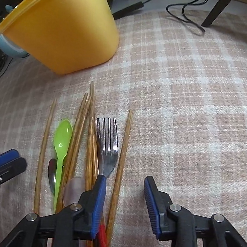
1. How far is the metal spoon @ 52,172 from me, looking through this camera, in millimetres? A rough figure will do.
Approximately 154 millimetres.
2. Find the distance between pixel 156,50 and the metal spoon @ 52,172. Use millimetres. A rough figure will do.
Approximately 208 millimetres.
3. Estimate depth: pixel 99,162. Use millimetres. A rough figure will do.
Approximately 147 millimetres.
